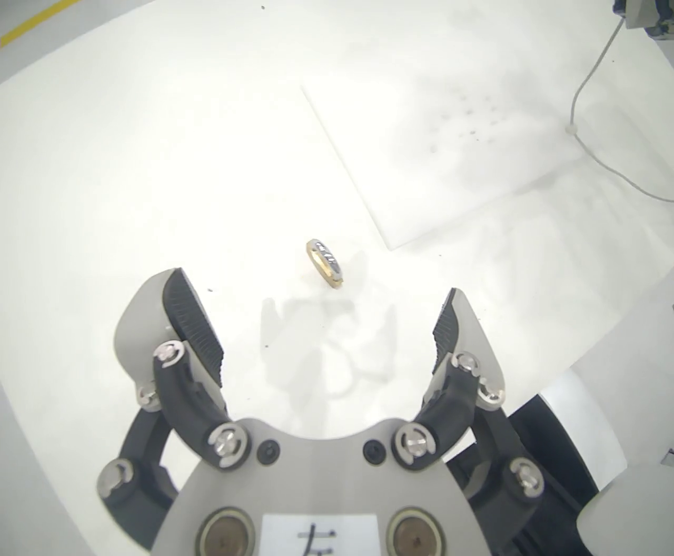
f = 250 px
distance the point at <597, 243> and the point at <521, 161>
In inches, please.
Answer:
5.1
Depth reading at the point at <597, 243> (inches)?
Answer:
10.5
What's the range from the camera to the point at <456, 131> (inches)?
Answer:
10.3
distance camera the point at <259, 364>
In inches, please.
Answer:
9.2
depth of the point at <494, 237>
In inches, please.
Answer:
10.1
